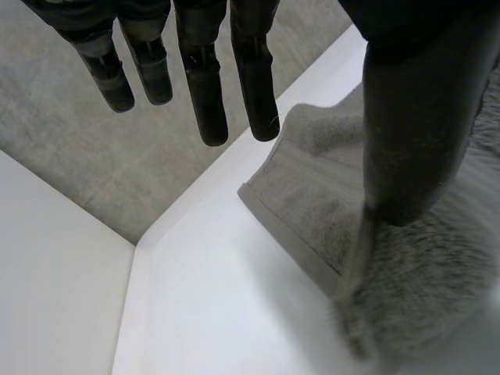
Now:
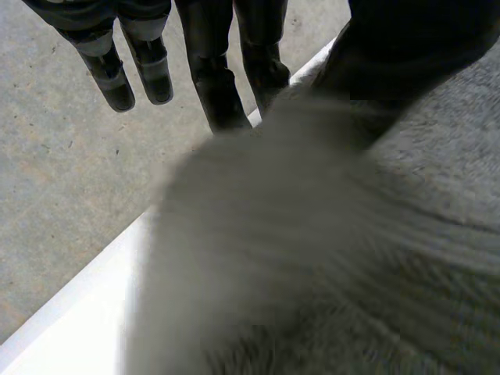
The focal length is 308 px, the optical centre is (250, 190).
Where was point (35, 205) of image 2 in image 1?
[160, 140]
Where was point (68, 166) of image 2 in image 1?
[178, 112]
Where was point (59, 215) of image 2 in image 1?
[174, 147]
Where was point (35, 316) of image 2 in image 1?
[165, 213]
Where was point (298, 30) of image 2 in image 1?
out of view
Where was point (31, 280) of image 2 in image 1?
[160, 191]
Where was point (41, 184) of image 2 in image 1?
[163, 126]
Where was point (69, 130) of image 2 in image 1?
[178, 86]
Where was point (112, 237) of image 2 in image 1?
[208, 163]
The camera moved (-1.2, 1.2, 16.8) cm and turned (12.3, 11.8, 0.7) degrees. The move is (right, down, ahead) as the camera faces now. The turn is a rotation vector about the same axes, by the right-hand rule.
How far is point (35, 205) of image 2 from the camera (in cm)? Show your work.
Same point in image 1: (160, 140)
Lens distortion: small
Without the rotation = (160, 140) rotated by (-12.3, -11.8, -0.7) degrees = (87, 207)
Parallax in x = 87 − 35 = 52 px
Pixels from centre = 87 − 250 = -163 px
Depth = (focal length × move right − pixels from centre × move ahead) ÷ parallax = (308 × (-1.2) − (-163) × 16.8) ÷ 52 = (-369.6 − (-2738.4)) ÷ 52 = 2368.8 ÷ 52 = 45.6 cm
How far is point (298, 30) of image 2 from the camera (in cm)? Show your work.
Same point in image 1: out of view, so can't triangulate
Depth ≈ 60.6 cm
